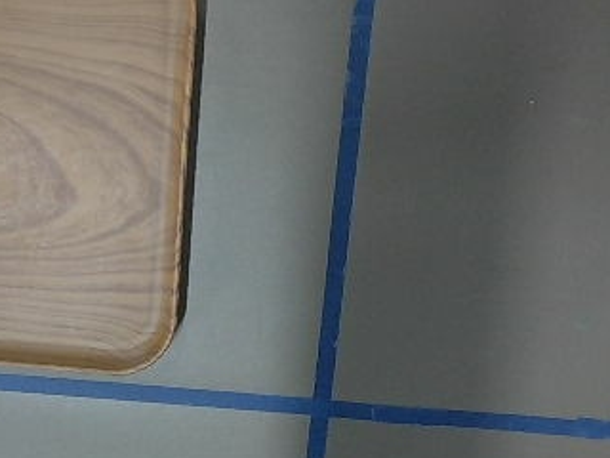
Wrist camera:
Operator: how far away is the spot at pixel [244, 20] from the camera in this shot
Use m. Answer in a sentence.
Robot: Along the camera's viewing axis, the spot at pixel [244, 20] is 0.435 metres out.
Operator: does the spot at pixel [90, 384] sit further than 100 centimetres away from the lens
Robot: no
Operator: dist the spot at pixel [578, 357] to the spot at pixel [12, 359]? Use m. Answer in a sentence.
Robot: The segment joining the spot at pixel [578, 357] and the spot at pixel [12, 359] has a length of 0.306 metres.
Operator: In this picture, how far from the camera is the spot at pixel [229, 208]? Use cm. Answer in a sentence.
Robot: The spot at pixel [229, 208] sits 45.9 centimetres from the camera.
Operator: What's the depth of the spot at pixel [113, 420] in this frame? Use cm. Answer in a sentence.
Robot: The camera sees the spot at pixel [113, 420] at a depth of 48.7 centimetres.
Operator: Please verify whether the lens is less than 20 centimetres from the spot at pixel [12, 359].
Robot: no
